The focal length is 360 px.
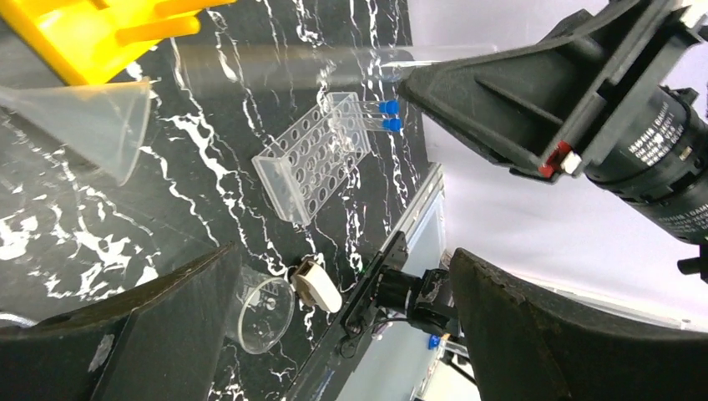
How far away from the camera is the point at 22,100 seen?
0.187 m

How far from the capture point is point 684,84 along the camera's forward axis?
452mm

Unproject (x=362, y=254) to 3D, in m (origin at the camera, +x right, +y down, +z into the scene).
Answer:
(0.022, 0.073, 0.528)

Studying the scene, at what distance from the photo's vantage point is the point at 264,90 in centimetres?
32.2

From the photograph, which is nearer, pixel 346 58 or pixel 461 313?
pixel 461 313

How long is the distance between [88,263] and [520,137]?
10.51 inches

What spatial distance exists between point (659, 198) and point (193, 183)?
308 millimetres

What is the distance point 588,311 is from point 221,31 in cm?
29.5

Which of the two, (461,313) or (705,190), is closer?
(461,313)

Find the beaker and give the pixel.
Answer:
(262, 308)

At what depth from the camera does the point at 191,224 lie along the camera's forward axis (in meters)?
0.282

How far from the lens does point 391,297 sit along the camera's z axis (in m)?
0.541

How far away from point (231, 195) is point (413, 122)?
38.3 cm

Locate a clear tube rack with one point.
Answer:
(312,158)

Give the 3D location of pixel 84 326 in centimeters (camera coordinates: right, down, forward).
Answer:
(-4.6, 2.1, 6.2)

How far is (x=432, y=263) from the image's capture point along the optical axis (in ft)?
2.624

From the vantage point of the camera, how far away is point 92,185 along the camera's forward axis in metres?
0.220

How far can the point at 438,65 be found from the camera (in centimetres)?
18.6
